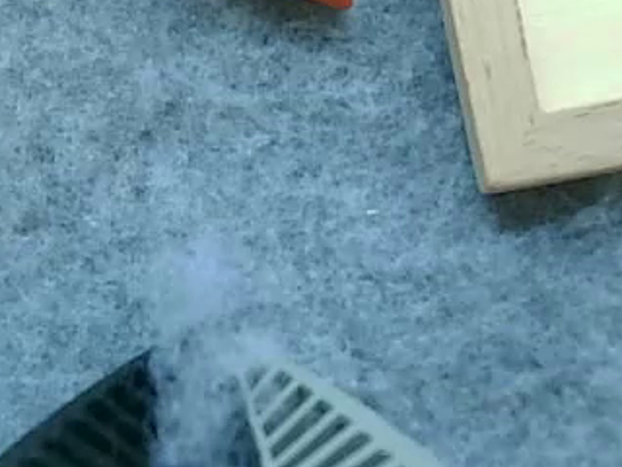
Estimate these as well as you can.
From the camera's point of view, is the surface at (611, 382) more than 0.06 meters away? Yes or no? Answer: Yes.
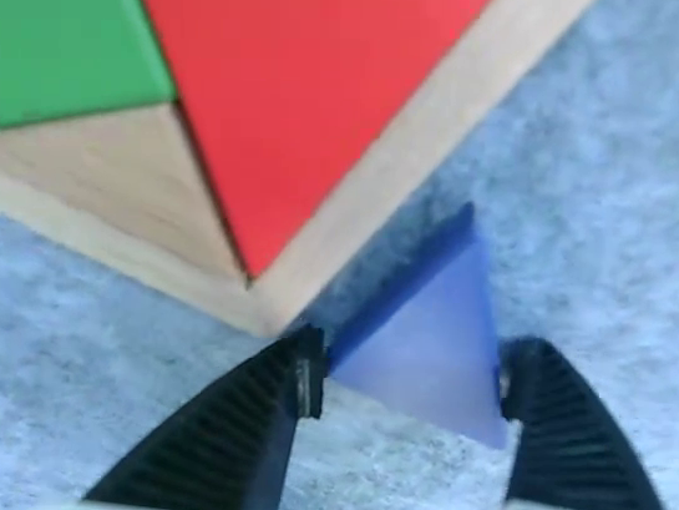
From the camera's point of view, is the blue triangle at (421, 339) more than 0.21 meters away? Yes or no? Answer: No.
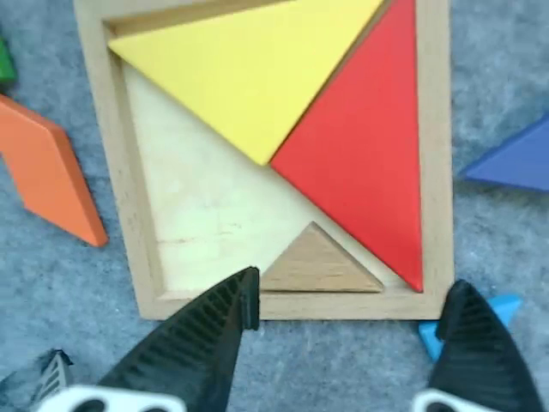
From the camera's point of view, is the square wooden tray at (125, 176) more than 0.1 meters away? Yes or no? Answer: Yes.
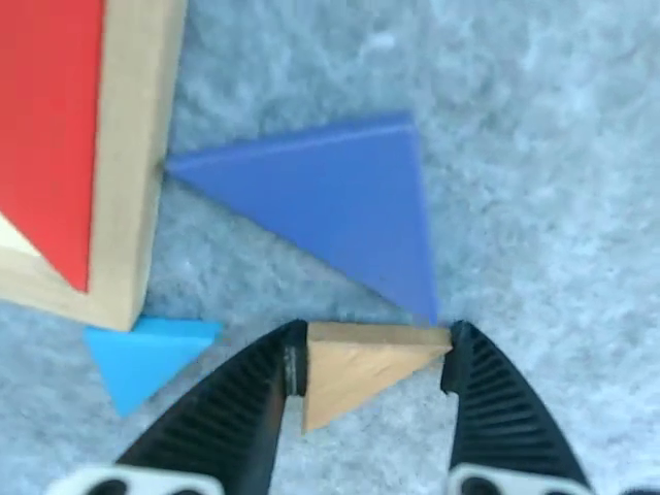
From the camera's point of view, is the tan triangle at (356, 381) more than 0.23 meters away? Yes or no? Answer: No.
